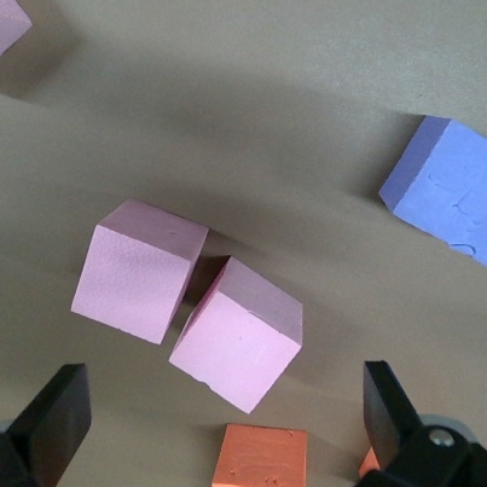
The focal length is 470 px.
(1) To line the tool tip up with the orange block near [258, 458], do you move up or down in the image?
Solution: down
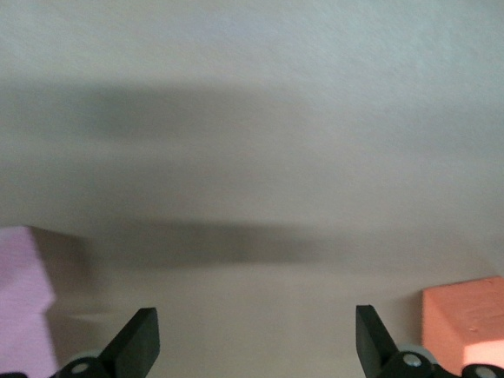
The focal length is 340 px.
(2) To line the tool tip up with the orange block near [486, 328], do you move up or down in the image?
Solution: down
